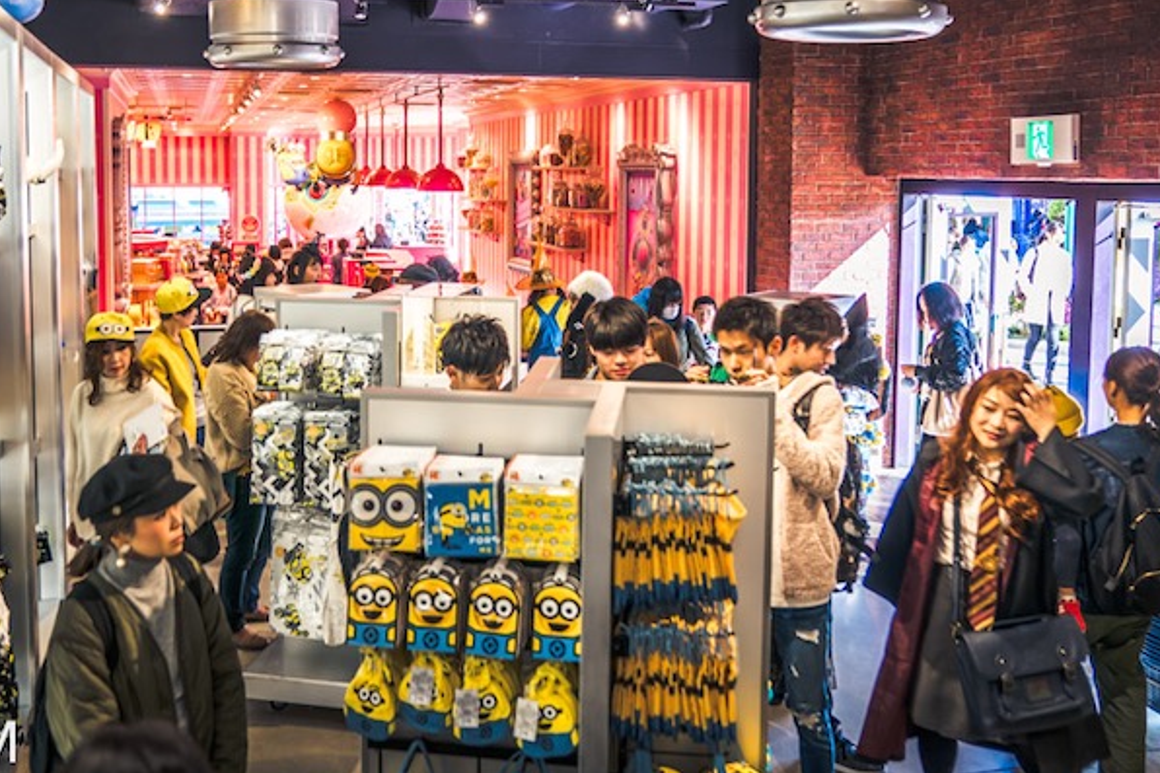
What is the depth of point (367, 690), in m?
3.092
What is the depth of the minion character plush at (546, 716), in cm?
296.5
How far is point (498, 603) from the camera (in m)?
2.924
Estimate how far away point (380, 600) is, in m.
2.985
